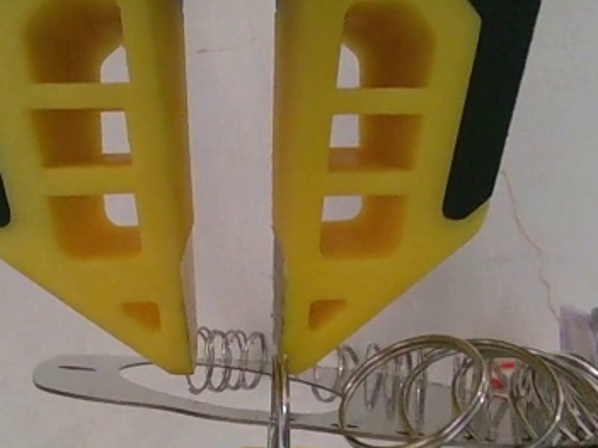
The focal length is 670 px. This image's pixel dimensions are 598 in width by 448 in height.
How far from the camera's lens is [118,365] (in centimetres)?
28.5

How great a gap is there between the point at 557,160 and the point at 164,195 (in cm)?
21.0

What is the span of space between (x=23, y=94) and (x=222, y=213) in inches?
8.20

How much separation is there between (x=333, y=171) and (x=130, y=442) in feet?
0.77

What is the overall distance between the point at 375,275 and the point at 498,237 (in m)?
0.18

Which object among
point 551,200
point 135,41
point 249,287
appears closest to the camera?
point 135,41

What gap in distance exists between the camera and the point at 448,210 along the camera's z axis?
0.09 meters

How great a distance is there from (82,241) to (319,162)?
0.03 meters

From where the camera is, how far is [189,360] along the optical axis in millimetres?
96

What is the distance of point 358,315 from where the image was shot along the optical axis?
0.09 m

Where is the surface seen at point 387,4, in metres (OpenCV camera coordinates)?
(0.010, -0.024, 0.074)

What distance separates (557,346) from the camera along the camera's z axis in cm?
25.1

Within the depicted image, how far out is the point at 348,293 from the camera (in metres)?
0.09

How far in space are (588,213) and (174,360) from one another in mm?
203

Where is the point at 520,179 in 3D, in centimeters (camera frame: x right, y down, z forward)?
(8.4, -1.7, 25.9)

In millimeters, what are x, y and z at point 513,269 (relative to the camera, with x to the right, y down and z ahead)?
(81, 18, 257)

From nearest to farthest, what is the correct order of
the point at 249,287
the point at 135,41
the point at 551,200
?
the point at 135,41, the point at 551,200, the point at 249,287

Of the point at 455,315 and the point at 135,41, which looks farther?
the point at 455,315

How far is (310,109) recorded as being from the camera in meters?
0.08

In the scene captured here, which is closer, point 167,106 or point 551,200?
point 167,106

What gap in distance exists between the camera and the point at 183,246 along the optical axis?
87 millimetres

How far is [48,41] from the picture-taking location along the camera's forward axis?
0.07 metres
